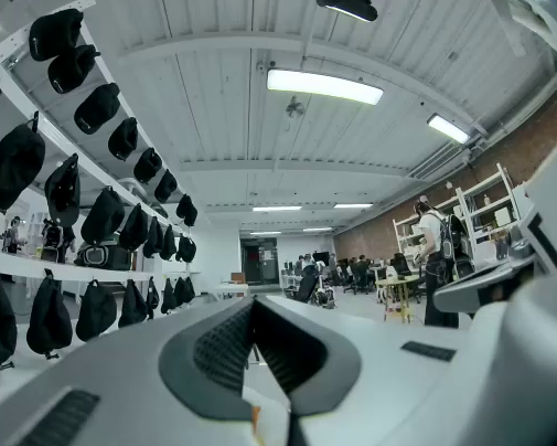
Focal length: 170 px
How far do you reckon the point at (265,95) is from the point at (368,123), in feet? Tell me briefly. Around 5.2 feet.
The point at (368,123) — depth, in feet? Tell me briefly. Maybe 7.0 feet.
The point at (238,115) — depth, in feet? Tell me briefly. About 6.0 feet from the camera.
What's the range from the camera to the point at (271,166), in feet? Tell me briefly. Maybe 9.1 feet.
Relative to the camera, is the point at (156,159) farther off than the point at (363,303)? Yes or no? No.
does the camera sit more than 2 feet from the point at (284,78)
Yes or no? Yes.
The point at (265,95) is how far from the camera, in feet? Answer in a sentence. It's roughly 5.3 feet from the lens.
